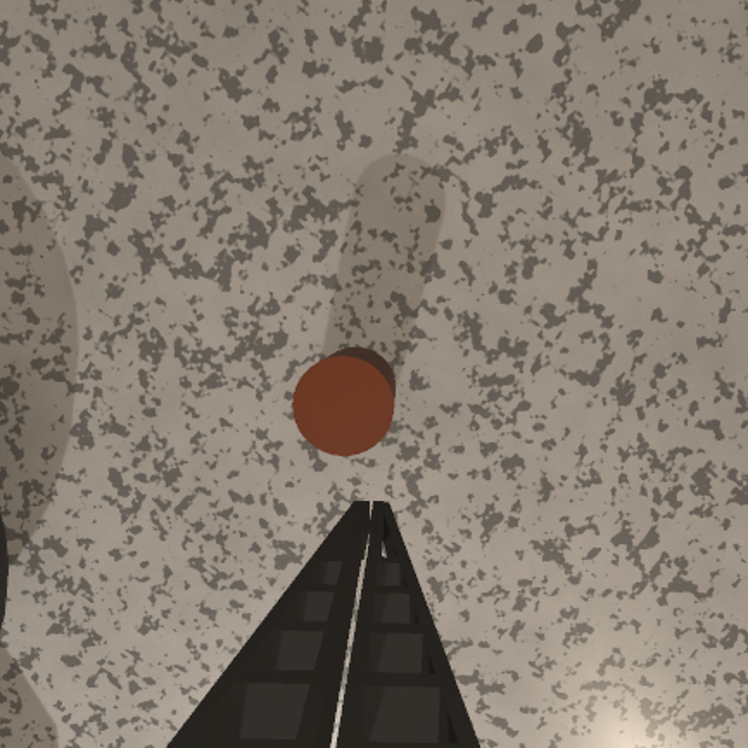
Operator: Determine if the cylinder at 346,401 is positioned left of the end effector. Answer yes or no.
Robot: Yes.
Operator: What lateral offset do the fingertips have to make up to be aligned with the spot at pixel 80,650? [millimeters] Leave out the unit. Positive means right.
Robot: -145
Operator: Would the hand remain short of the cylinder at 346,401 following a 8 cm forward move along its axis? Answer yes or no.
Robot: No.
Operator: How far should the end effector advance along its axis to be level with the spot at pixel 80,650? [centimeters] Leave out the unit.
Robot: 9.0
